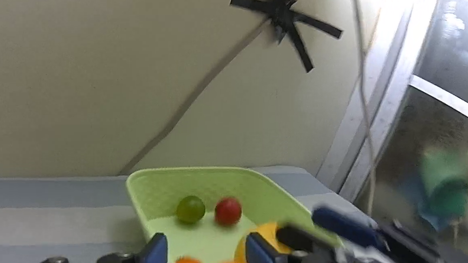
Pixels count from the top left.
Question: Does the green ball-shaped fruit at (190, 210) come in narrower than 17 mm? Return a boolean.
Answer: false

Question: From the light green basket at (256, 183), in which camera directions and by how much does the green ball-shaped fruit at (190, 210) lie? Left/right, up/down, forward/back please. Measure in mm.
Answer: 75 mm to the left, 25 mm down and 50 mm back

